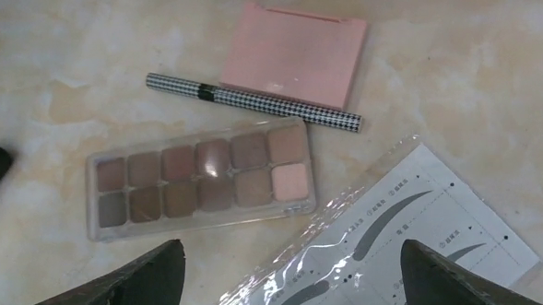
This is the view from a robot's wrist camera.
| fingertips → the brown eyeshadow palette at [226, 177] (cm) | 9.1 |
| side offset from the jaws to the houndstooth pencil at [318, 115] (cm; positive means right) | +1.2 |
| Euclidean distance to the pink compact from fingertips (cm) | 12.3 |
